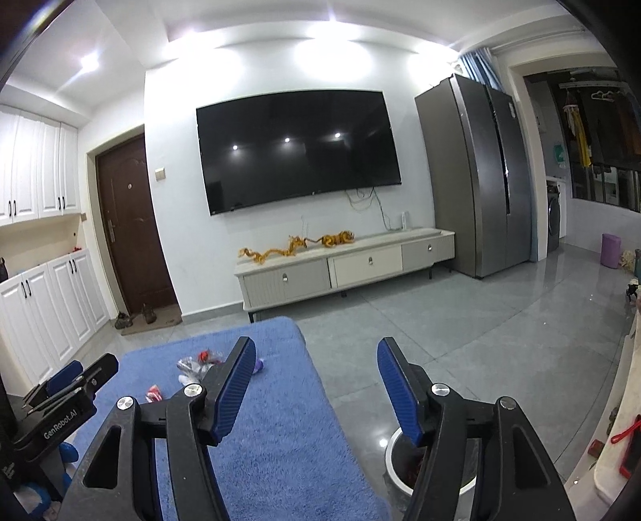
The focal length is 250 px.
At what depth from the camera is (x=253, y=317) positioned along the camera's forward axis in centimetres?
178.8

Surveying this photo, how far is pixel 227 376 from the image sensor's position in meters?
0.09

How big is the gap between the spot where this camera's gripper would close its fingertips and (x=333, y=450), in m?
0.25

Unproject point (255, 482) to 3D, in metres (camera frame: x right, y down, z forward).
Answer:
(-0.081, 0.271, 0.237)

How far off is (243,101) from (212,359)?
1.83 meters

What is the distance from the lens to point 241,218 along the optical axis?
1.76 m

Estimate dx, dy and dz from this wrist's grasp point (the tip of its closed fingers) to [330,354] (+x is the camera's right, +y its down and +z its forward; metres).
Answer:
(0.073, 0.363, 1.147)

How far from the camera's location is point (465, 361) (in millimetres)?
976

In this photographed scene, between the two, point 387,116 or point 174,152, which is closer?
point 174,152

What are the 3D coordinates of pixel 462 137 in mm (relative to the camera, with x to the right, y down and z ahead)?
(1158, -1120, 1454)

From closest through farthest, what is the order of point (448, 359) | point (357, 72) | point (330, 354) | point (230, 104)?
point (448, 359) < point (330, 354) < point (230, 104) < point (357, 72)

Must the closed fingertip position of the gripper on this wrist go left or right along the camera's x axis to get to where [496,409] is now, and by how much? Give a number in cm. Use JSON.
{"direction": "right", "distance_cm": 6.4}

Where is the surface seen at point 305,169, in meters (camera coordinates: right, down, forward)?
(-0.082, -0.820, 1.717)

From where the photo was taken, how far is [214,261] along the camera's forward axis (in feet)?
5.91

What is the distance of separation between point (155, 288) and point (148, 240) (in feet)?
1.74

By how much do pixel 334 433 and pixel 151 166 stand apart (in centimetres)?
209.8

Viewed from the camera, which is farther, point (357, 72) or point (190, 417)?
point (357, 72)

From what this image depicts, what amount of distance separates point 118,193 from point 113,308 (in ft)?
4.15

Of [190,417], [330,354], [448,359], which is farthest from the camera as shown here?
[330,354]

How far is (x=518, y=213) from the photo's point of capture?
5.494 feet

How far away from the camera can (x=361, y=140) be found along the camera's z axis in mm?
1744

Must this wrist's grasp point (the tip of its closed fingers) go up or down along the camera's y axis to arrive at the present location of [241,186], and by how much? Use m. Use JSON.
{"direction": "up", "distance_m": 0.708}

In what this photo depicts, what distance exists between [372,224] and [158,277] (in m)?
2.22

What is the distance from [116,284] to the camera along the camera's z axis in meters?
2.09

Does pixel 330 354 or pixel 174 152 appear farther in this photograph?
pixel 174 152

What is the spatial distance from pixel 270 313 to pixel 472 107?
234.5 cm

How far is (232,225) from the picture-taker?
175.9 cm
